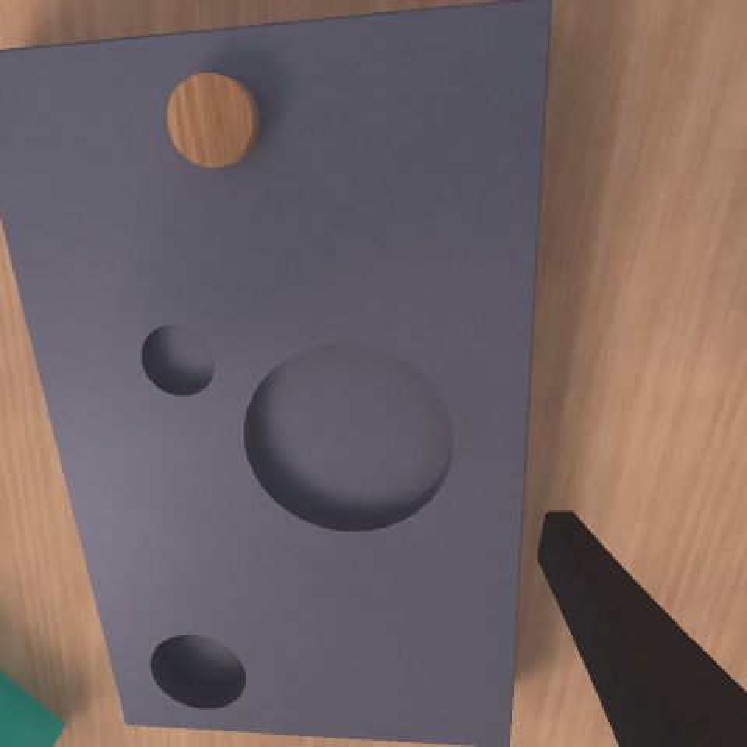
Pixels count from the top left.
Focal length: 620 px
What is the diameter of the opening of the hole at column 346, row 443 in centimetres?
5 centimeters

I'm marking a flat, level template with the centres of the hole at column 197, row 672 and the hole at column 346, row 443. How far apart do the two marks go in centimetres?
9 centimeters

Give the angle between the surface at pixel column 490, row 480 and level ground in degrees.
0°

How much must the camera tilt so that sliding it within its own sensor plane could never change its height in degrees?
22°

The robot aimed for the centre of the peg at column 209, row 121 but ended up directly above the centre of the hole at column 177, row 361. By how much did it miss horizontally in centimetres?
5 centimeters

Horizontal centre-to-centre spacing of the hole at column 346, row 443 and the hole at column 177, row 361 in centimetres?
4 centimeters

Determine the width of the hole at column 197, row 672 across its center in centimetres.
3 centimeters

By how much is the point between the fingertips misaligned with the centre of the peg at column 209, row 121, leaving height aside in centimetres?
7 centimeters

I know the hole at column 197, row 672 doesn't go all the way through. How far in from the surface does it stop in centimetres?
1 centimeter

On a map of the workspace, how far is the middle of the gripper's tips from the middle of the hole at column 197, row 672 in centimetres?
8 centimeters

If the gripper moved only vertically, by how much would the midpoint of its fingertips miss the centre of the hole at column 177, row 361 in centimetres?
3 centimeters

